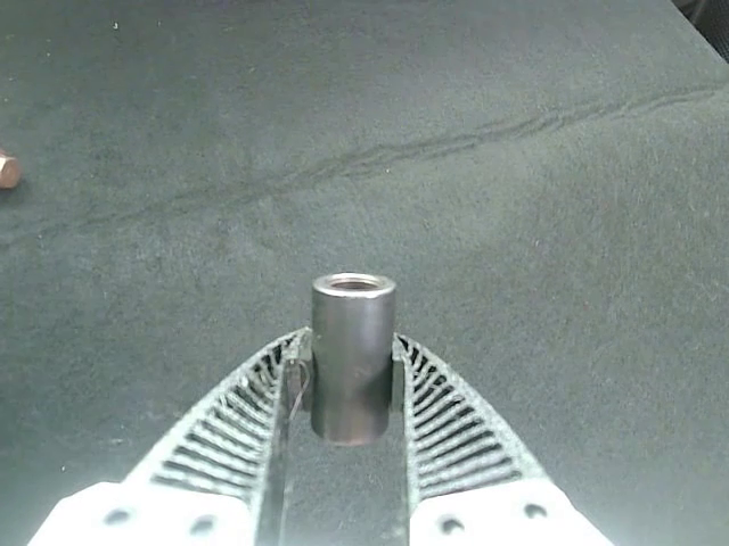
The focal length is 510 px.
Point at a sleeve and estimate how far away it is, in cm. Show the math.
Pixel: (352, 353)
Opposite edges: (352, 445), (354, 273)
Apparent span = sqrt((354 - 352)**2 + (445 - 273)**2) = 172 px
Actual span ~ 4.2 cm
Depth = focal length * actual span / apparent span = 510 * 4.2 / 172 = 12.5 cm
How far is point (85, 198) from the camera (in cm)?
25.2
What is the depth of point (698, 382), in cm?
28.3
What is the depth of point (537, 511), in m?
0.078
